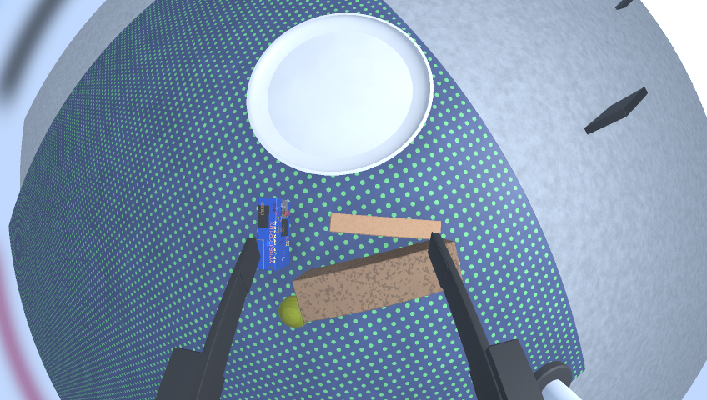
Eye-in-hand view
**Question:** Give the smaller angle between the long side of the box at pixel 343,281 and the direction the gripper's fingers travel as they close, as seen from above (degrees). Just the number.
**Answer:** 13

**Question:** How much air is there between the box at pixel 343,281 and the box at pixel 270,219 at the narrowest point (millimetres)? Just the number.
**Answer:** 26

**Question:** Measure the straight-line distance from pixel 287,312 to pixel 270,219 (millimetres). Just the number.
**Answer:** 107

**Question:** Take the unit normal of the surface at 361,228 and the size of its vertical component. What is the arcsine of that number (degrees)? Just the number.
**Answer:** 90

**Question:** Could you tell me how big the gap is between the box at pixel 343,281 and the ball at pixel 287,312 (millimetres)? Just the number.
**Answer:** 5

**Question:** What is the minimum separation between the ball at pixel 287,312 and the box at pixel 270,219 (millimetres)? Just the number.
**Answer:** 36

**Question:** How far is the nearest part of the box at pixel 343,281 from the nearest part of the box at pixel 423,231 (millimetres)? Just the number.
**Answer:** 6

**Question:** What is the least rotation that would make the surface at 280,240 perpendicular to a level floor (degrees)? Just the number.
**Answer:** 0

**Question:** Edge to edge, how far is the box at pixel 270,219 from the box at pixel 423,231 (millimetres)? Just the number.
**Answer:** 63

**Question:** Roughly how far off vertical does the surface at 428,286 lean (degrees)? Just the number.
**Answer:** 90

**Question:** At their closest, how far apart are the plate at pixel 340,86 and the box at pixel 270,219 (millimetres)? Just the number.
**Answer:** 38

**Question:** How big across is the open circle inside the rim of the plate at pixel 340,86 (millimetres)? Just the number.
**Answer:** 237

